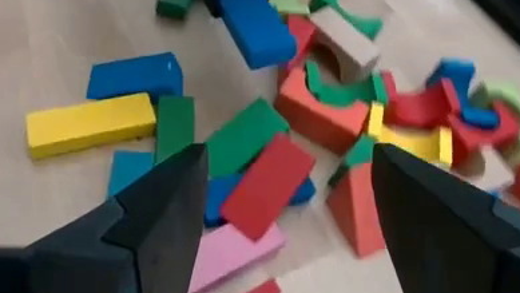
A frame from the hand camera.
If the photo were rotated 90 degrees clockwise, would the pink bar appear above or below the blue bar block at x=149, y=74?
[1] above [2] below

2

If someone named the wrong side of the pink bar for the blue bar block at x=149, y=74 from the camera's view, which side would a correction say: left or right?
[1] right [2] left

2

